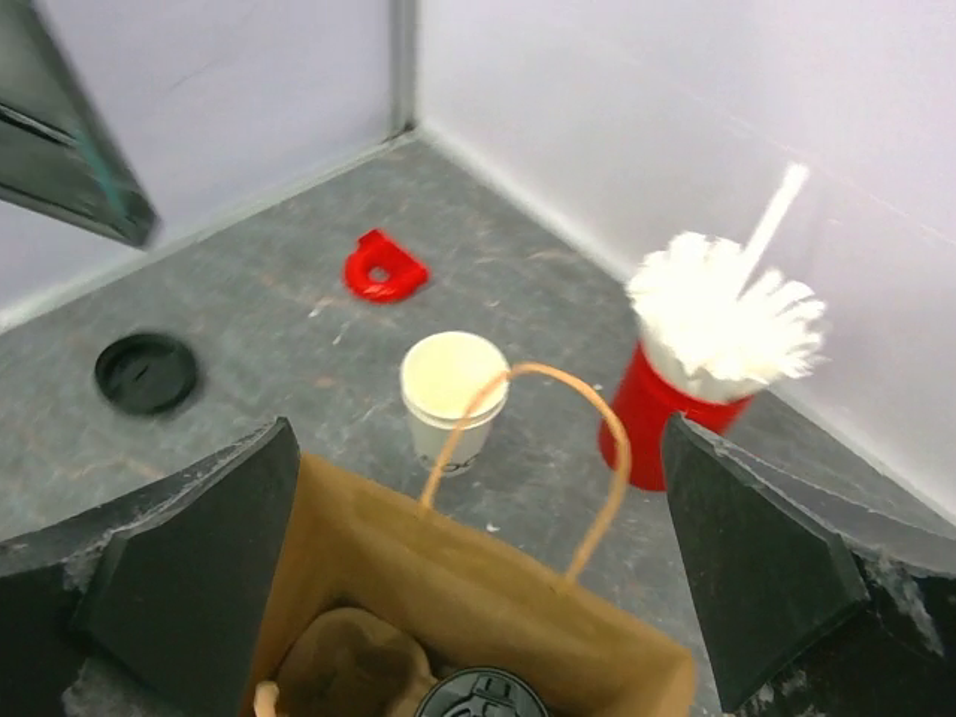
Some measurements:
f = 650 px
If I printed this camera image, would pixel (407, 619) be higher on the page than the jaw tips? No.
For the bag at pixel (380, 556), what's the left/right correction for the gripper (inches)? 2.4 inches to the left.
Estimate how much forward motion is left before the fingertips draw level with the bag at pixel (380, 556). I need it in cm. Roughly 7.0 centimeters.
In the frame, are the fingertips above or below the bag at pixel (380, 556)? Above.
